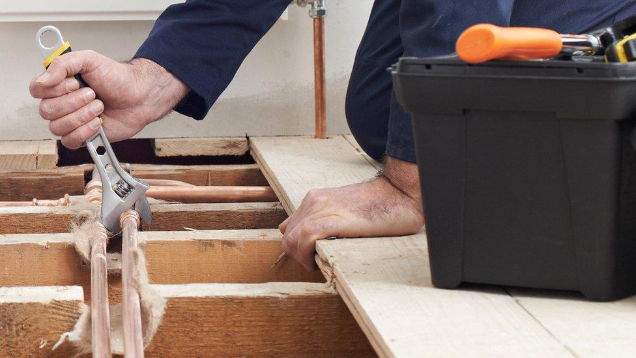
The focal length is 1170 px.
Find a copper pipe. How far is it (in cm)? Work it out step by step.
Position in the image: (100, 295)
Edges: (98, 223), (100, 357)
Apparent size = √((100 - 98)² + (357 - 223)²) = 134 px
Real size ≈ 14.0 cm
Depth = focal length × real size / apparent size = 1170 × 14.0 / 134 = 122.2 cm
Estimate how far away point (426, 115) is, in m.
1.179
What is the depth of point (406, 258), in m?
1.320
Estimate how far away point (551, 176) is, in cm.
115.2
